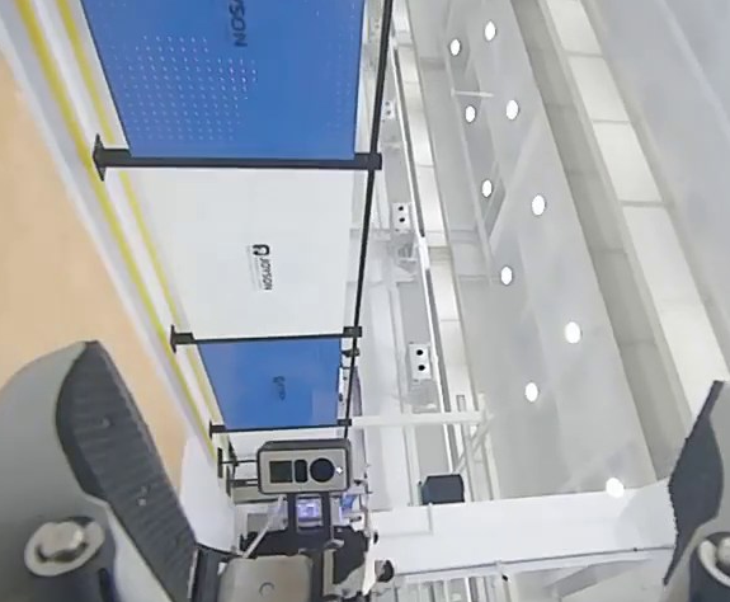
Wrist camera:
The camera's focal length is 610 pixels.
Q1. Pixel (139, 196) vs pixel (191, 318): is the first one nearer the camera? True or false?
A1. True.

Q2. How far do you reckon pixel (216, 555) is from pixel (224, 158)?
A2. 2.39 m.

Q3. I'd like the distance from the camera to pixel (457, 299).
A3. 7.64 m.

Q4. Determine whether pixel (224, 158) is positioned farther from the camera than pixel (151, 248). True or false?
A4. False.

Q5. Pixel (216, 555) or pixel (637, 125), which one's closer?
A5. Pixel (216, 555).

